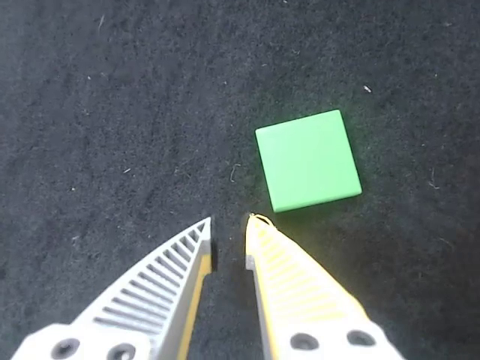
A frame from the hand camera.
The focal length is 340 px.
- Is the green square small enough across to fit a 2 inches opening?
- Yes
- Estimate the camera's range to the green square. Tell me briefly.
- Roughly 5.3 inches from the viewpoint.
